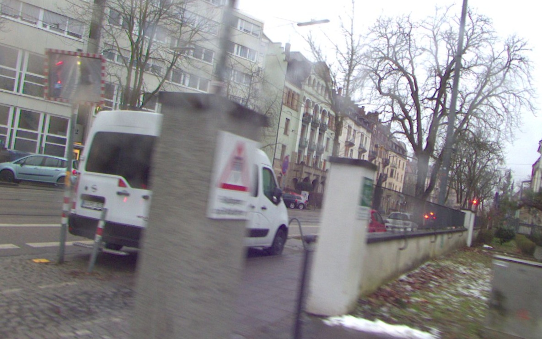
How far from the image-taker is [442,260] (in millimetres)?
12168

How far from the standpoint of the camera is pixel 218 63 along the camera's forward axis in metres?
3.00

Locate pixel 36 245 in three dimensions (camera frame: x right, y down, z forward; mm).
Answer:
(-4272, 1340, 8454)

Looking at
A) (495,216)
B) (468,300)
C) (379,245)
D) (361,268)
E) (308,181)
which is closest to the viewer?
(361,268)

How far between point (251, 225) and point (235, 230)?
0.15 meters

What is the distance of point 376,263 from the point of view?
6.61 m

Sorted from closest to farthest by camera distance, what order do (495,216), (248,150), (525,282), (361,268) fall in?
1. (248,150)
2. (525,282)
3. (361,268)
4. (495,216)

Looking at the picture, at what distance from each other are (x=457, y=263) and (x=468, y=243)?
10166 millimetres

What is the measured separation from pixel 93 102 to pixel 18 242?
134 inches

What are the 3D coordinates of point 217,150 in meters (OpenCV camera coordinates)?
(-0.31, -0.10, 2.72)

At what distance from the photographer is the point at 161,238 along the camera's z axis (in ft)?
23.0

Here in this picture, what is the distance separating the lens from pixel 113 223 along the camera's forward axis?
7.42 m

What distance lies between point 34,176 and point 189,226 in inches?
913

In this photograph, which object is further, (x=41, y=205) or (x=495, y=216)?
(x=495, y=216)

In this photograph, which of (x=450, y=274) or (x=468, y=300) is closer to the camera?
(x=468, y=300)

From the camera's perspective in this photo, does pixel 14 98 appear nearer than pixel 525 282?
No

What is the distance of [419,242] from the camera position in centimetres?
969

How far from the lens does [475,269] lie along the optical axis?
1144cm

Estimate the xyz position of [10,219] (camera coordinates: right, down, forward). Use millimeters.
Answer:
(-6042, 1132, 10814)

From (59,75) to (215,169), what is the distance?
38460mm

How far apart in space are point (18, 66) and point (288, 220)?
90.2 ft

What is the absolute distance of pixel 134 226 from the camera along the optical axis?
727cm

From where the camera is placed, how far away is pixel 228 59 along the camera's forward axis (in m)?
3.03
